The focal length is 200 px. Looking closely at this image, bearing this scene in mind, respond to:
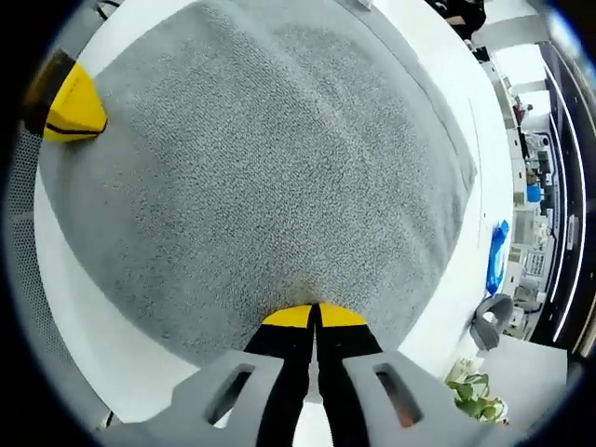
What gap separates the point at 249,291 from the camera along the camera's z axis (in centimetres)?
9.5

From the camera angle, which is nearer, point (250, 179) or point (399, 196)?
point (250, 179)

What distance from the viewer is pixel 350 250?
0.117 meters

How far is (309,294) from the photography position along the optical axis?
0.355ft

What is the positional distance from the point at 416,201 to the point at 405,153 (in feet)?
0.130

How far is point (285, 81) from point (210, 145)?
0.191 ft

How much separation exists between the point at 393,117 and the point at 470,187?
19.1 cm

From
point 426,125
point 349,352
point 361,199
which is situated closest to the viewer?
point 349,352

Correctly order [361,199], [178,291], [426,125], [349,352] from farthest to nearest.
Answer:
[426,125], [361,199], [178,291], [349,352]

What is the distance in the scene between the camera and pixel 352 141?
0.116 meters

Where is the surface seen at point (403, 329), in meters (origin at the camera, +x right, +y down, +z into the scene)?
(0.092, 0.110, 0.152)

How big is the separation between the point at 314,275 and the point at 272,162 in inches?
2.59

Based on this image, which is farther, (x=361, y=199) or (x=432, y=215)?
(x=432, y=215)

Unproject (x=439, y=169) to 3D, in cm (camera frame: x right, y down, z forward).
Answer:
(12.7, -4.6, 15.7)

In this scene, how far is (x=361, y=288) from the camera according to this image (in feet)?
0.399

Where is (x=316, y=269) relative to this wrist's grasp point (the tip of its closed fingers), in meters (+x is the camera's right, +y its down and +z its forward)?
(-0.007, -0.025, -0.019)

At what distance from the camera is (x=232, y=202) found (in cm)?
9.1

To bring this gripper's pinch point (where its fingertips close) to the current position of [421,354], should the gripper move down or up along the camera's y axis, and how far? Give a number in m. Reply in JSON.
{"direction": "down", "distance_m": 0.141}

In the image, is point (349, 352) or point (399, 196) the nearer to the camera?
point (349, 352)

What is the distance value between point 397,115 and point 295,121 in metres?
0.089

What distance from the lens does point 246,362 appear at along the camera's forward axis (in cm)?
5.2

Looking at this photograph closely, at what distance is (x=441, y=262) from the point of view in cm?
17.0

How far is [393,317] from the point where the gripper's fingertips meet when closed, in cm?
6.9

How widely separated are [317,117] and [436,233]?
146 mm

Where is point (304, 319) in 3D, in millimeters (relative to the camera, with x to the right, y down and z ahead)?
(-2, 51, 87)

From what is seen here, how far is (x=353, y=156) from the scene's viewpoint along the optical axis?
0.116 m

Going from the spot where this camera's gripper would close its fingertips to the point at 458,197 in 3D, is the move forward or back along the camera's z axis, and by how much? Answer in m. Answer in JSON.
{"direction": "forward", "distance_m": 0.060}
